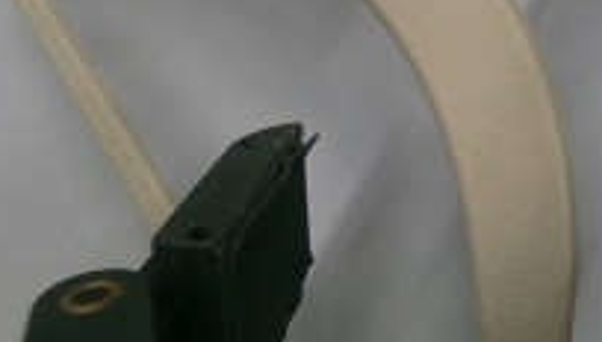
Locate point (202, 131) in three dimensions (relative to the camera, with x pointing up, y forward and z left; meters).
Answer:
(0.008, 0.140, 0.020)

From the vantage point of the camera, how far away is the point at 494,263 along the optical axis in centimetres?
7.9

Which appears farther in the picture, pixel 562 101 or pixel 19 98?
pixel 19 98

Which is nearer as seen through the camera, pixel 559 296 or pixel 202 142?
pixel 559 296

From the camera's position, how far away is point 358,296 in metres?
0.124

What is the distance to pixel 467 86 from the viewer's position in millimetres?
85

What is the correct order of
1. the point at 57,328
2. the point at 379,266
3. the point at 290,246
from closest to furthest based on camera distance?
the point at 57,328 → the point at 290,246 → the point at 379,266

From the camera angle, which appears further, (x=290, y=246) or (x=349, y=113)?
(x=349, y=113)

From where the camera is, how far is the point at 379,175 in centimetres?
13.0

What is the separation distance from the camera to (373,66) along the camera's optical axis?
0.137 m

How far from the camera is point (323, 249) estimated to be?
0.419ft

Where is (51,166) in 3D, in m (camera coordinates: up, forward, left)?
(0.001, 0.143, 0.050)

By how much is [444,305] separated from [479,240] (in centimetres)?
4.4

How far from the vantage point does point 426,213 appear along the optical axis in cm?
12.6

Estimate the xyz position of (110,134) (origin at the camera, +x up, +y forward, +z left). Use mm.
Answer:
(8, 140, 38)

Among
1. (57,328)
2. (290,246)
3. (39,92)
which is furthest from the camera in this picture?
(39,92)

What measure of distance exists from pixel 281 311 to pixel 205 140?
59 millimetres

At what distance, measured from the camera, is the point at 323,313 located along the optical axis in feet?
0.406

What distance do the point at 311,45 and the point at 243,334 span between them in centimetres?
8.2

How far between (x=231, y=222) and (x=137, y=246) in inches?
2.61

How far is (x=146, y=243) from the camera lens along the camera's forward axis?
0.134 meters
